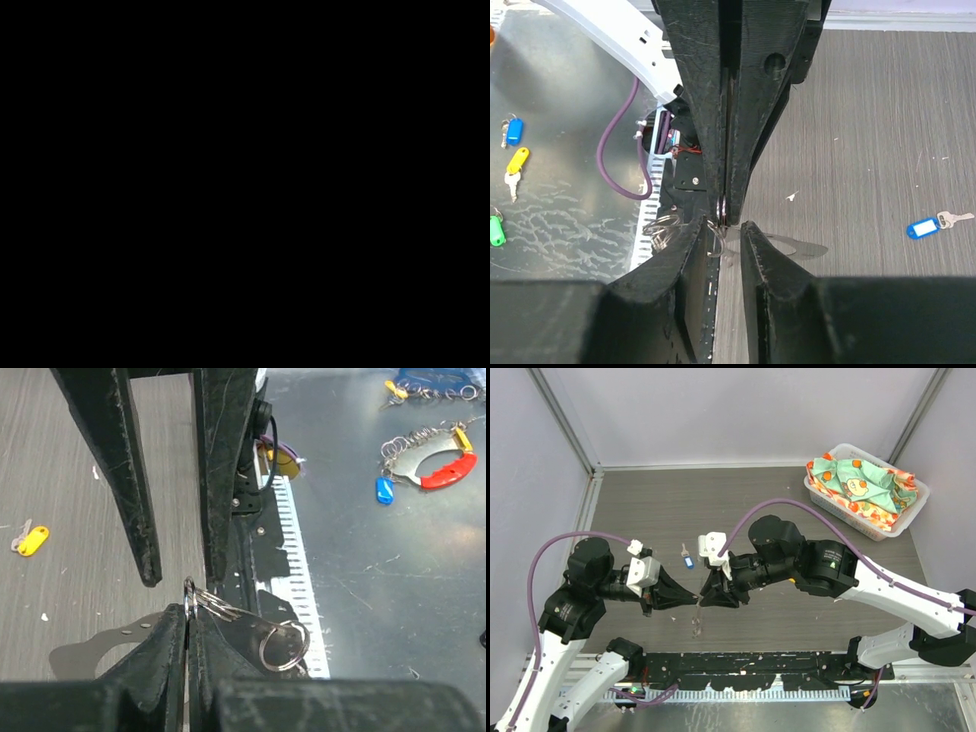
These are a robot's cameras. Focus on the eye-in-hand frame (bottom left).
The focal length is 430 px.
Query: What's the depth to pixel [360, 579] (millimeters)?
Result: 549
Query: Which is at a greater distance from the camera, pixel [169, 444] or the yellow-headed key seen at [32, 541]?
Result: pixel [169, 444]
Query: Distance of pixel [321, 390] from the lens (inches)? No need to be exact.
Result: 30
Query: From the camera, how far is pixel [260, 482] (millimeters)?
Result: 620
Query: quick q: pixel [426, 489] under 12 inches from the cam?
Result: no
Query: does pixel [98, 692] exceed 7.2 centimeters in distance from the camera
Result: no
